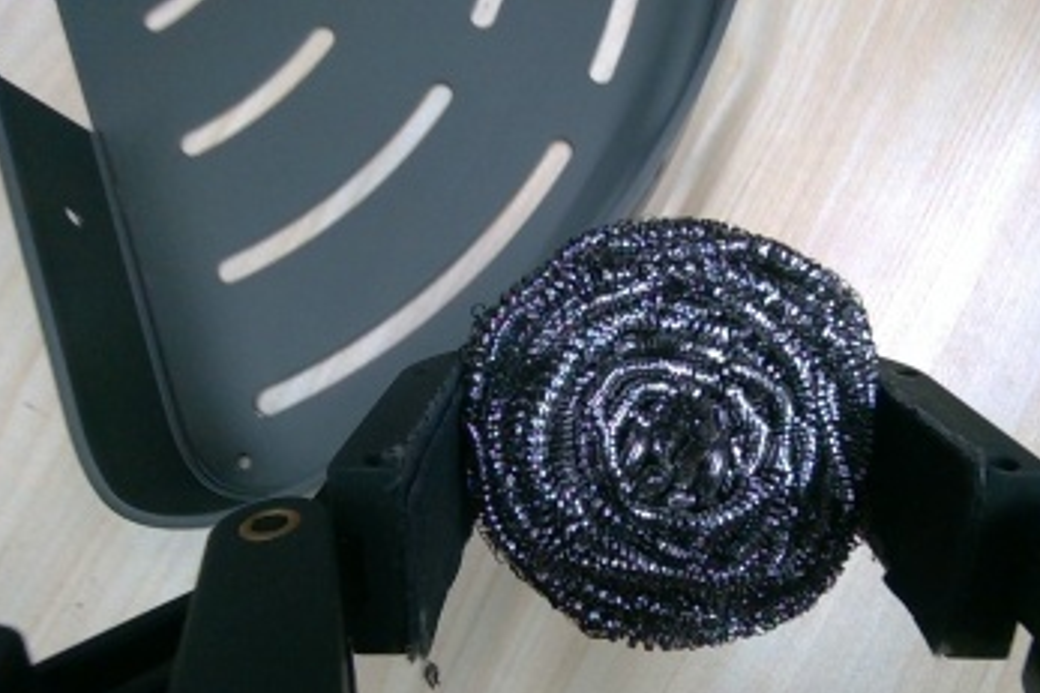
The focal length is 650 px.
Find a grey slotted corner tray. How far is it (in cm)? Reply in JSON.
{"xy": [187, 337], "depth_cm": 18.7}
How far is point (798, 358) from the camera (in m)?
0.08
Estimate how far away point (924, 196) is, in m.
0.20
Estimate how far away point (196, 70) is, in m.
0.20
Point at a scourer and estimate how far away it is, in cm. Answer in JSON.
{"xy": [672, 358], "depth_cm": 8.3}
